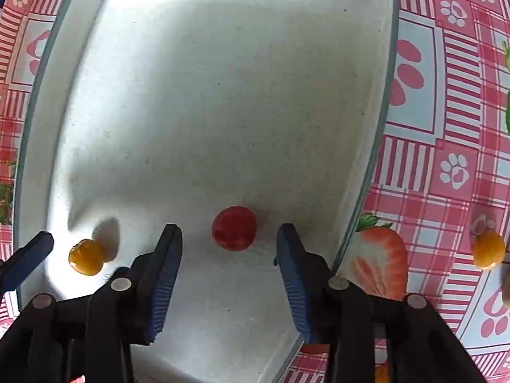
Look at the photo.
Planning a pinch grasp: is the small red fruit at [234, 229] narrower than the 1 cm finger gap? no
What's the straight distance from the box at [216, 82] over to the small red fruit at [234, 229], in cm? 7.7
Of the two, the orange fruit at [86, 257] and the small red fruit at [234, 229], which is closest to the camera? small red fruit
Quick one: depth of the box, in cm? 14.3
